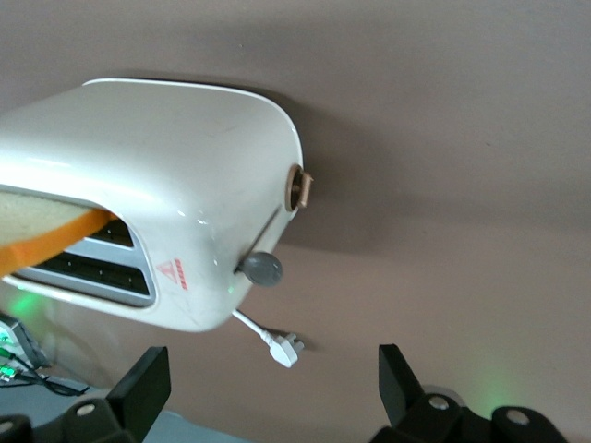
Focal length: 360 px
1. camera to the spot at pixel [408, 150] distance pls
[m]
0.292 m.
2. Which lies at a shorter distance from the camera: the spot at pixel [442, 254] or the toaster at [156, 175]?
The toaster at [156, 175].
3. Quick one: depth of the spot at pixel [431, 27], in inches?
9.5 in.
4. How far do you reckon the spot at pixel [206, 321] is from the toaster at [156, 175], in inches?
3.8 in.
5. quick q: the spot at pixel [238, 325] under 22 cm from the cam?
No.
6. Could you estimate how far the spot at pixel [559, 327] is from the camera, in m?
0.346 m.
